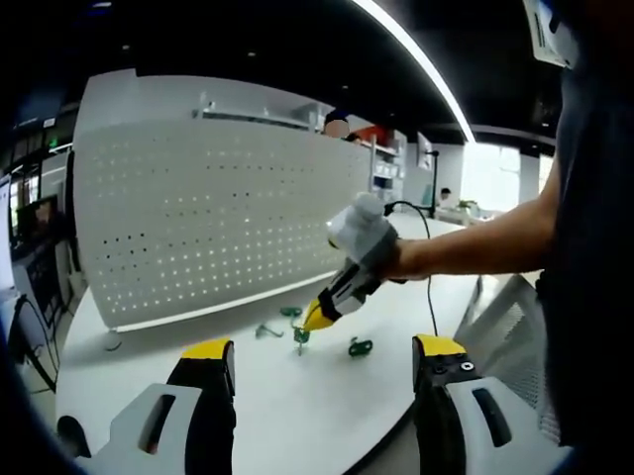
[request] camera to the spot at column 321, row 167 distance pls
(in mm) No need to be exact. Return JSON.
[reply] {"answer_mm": 477}
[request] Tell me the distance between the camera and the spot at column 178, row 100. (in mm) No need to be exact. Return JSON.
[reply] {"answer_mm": 1749}
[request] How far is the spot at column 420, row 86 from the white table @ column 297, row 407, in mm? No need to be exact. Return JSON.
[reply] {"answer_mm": 3907}
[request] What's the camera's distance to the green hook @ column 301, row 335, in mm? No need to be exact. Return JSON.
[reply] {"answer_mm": 297}
